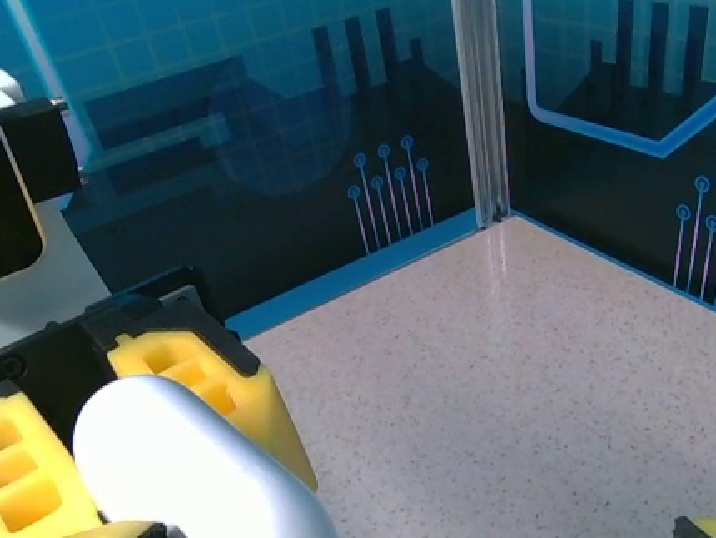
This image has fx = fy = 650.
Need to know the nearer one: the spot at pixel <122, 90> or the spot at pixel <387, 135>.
the spot at pixel <122, 90>
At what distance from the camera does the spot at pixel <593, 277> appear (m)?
0.762 m
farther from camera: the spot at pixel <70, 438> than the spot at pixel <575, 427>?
no
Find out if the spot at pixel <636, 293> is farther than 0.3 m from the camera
yes
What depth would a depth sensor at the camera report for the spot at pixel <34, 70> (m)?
0.663 m
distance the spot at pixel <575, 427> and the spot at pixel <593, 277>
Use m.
0.248 m
